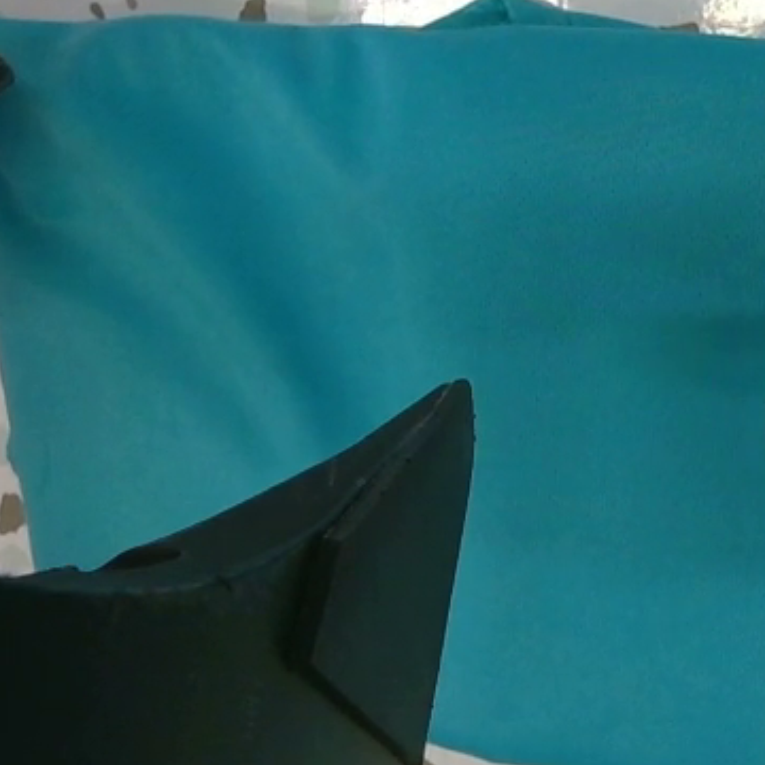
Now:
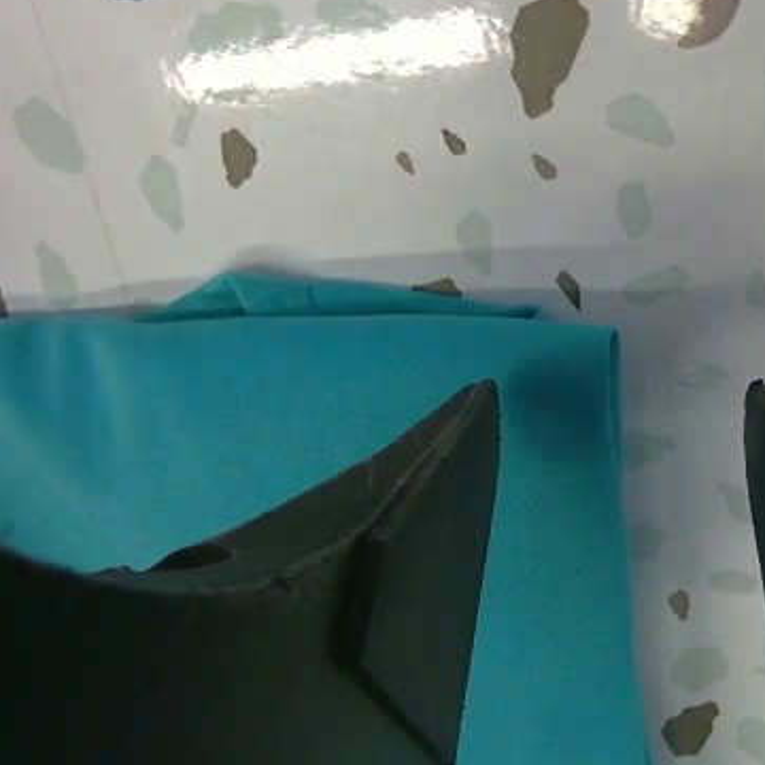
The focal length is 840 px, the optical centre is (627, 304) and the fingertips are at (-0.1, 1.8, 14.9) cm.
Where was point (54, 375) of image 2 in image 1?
[321, 64]
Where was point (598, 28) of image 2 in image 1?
out of view
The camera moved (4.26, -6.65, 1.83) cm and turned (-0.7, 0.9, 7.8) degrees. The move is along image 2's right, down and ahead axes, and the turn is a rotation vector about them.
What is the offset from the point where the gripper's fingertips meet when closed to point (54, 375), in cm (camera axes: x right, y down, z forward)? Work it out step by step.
Match in image 1: (321, 64)
Lens distortion: small
Corrected for the turn = (321, 64) rotated by (0.7, -0.9, -7.8) degrees = (274, 97)
Shift in y = 97 − 375 = -278 px
Pixels from centre = 97 − 304 = -207 px
Depth = (focal length × move down − pixels from centre × move ahead) ÷ shift = (840 × (-6.65) − (-207) × 1.83) ÷ (-278) = (-5586 − (-378.81)) ÷ (-278) = -5207.19 ÷ (-278) = 18.7 cm
Right of the camera ≈ -13.0 cm
Down from the camera ≈ 1.6 cm
Offset = (right, down, depth) − fingertips = (-13.0, 1.6, 18.7) − (-0.1, 1.8, 14.9) = (-12.9, -0.2, 3.8) cm
If I closed now, would that point be between the fingertips? no
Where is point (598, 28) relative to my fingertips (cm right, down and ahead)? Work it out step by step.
Match in image 1: out of view, so can't triangulate
Estimated depth ≈ 16.1 cm
Right of the camera = (x − centre x) × depth ÷ focal length = (598 − 627) × 16.1 ÷ 840 = -0.6 cm
Down from the camera = (y − centre y) × depth ÷ focal length = (28 − 304) × 16.1 ÷ 840 = -5.3 cm
Offset = (right, down, depth) − fingertips = (-0.6, -5.3, 16.1) − (-0.1, 1.8, 14.9) = (-0.5, -7.1, 1.2) cm
If I closed now, would that point be between the fingertips? no
